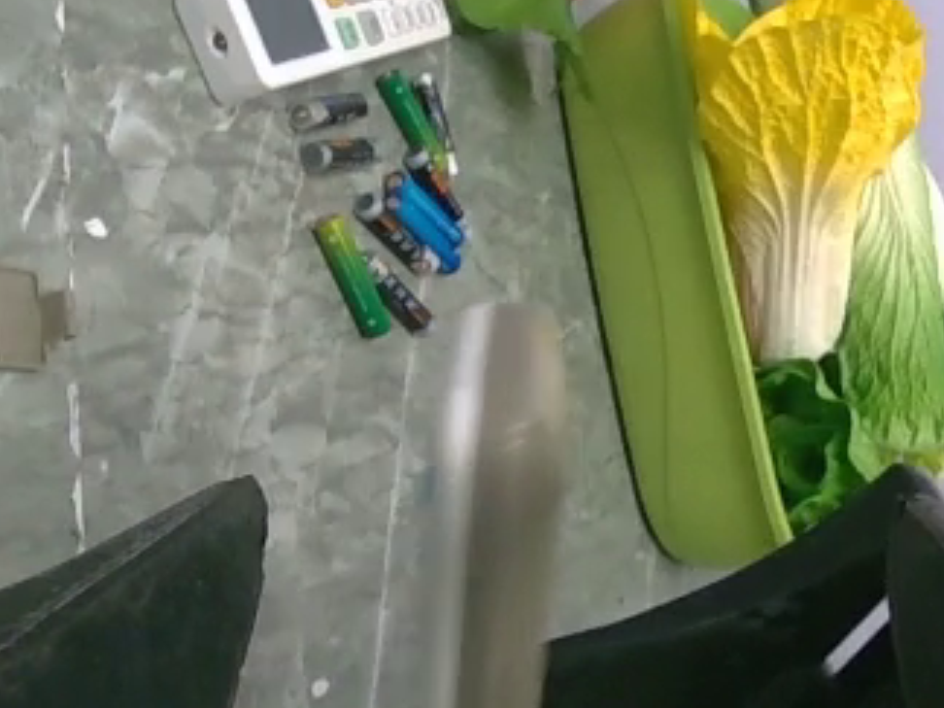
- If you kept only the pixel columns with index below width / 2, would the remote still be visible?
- yes
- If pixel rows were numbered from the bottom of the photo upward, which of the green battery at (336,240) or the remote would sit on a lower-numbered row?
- the green battery
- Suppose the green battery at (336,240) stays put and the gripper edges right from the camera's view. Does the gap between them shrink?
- no
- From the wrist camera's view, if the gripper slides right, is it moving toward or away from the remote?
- away from
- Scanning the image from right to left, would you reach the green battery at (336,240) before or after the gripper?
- after
